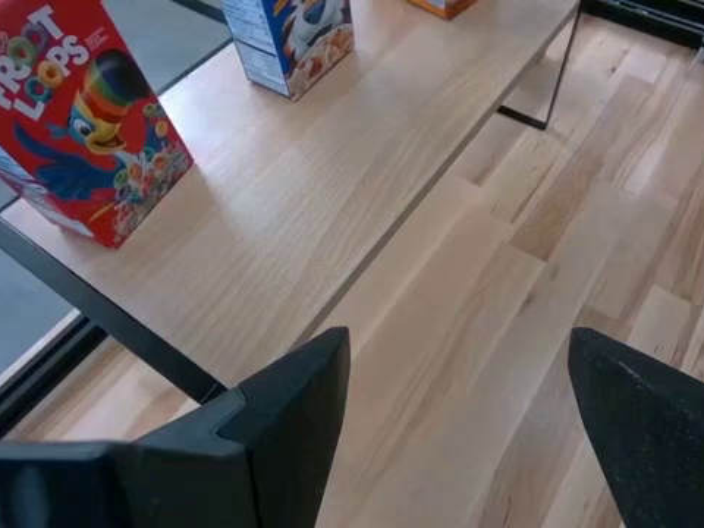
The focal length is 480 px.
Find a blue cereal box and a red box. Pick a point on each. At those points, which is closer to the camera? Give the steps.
Blue cereal box: at (294, 34), depth ~ 28.8 cm
Red box: at (59, 119), depth ~ 20.6 cm
Compare the depths: 20.6 < 28.8
Closer to the camera: red box
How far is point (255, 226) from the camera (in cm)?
26.7
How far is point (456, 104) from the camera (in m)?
0.317
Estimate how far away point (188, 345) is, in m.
0.231
